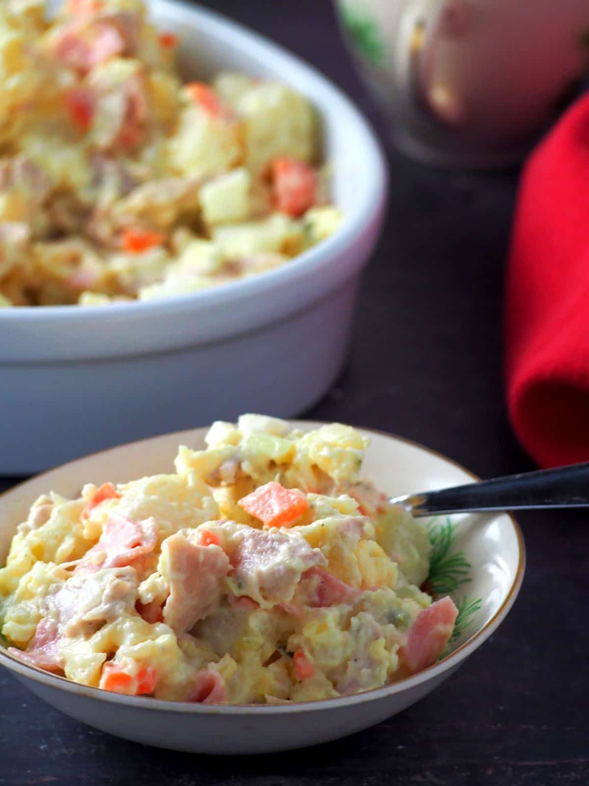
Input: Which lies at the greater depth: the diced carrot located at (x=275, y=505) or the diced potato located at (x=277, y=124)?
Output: The diced potato.
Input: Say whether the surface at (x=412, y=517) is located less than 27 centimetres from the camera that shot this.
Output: No.
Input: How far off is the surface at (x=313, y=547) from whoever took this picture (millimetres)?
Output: 374 millimetres.
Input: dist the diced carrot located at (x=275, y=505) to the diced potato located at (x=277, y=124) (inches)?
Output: 9.3 inches.
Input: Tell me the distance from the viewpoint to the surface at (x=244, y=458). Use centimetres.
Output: 39.5 centimetres.
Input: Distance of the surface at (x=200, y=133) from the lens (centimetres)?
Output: 56.5 centimetres.
